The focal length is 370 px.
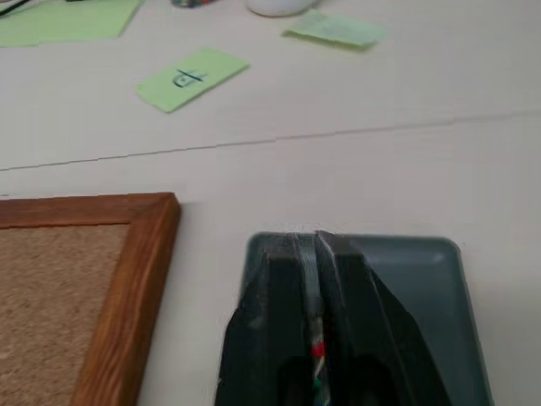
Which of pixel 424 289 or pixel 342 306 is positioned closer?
pixel 342 306

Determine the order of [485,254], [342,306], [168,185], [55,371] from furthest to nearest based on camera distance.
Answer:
[168,185]
[485,254]
[55,371]
[342,306]

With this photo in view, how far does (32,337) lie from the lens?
14.9cm

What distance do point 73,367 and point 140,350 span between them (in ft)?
0.083

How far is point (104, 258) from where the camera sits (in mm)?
170

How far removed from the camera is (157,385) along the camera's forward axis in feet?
0.470

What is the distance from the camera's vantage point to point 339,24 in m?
0.314

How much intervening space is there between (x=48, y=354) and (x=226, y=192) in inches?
4.36

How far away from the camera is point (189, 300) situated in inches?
6.51

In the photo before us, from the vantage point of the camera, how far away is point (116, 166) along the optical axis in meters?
0.230

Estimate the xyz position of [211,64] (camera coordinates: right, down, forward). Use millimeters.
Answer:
(-48, -113, 296)

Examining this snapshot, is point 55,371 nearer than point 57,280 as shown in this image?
Yes

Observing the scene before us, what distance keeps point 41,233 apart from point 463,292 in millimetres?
200

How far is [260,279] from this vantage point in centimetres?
7.4

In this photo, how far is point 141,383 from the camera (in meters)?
0.144

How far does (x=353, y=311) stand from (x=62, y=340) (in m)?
0.135

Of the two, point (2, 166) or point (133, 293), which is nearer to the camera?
point (133, 293)

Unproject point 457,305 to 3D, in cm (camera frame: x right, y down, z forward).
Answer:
(7.3, 4.0, 14.1)

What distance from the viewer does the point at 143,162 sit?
0.752ft

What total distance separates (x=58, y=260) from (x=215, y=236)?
0.248 feet

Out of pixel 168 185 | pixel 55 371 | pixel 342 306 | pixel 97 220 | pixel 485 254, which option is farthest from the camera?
pixel 168 185

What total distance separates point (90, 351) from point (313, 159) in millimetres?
148

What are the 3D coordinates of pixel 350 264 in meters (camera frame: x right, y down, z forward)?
(0.017, 0.013, 0.075)
